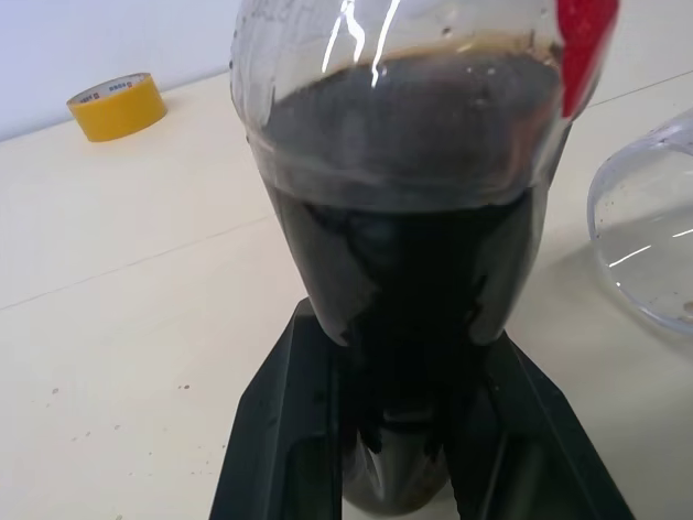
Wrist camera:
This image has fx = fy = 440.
1. Please tell me the depth of the spot at column 325, row 324 as seen from the camera. I need it in cm.
~6.9 cm
2. Please tell me the depth of the spot at column 281, row 390 as seen from the camera. I need it in cm.
~6.5 cm
3. Please tell me the depth of the spot at column 56, row 402 as seen from the camera. I need it in cm.
~18.8 cm
4. Please tell me the depth of the spot at column 390, row 480 as seen from the camera. I need it in cm.
~7.9 cm
